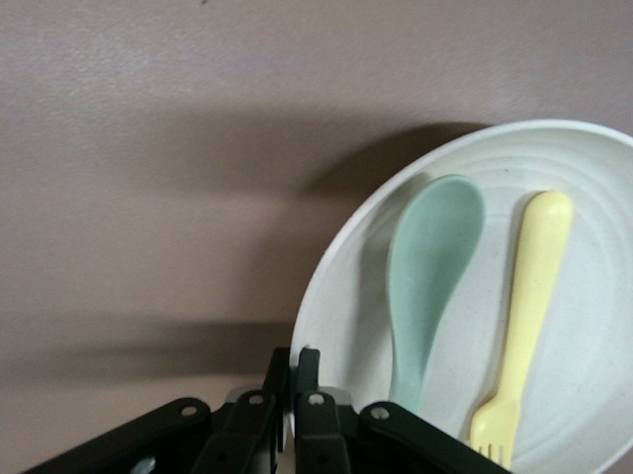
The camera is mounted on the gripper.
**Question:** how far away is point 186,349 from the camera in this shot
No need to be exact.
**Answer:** The depth is 7 in.

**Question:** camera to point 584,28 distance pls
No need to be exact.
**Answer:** That's 6 in.

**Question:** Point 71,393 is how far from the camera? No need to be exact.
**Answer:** Estimated at 6 in.

